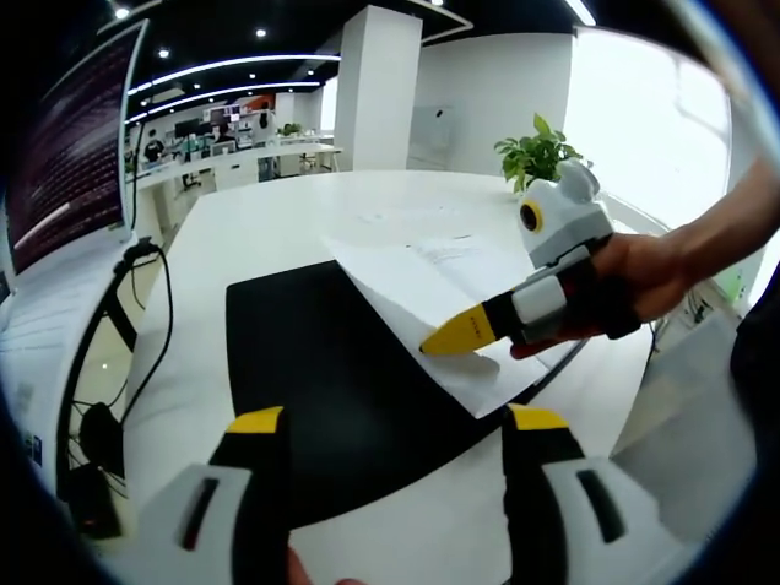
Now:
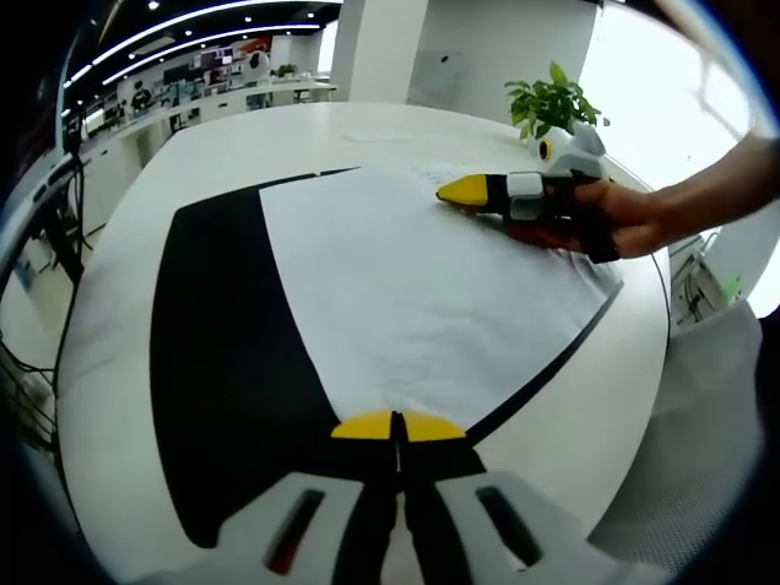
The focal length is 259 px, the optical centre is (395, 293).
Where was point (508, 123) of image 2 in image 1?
[501, 177]
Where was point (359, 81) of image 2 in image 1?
[362, 142]
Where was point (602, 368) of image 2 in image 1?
[573, 395]
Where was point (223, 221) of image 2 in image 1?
[271, 299]
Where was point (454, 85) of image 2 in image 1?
[450, 140]
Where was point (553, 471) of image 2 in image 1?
hidden
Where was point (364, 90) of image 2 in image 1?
[367, 151]
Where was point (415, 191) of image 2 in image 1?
[419, 272]
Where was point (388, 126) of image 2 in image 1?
[393, 201]
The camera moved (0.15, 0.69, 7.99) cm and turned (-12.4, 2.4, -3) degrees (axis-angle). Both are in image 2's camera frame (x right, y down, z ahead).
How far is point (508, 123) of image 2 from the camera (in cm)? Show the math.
Same point in image 1: (501, 177)
Lens distortion: too large to triangulate
Depth by eye ≈ 204.6 cm
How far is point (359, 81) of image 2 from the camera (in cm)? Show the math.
Same point in image 1: (362, 142)
Lens distortion: too large to triangulate
Depth by eye ≈ 198.3 cm
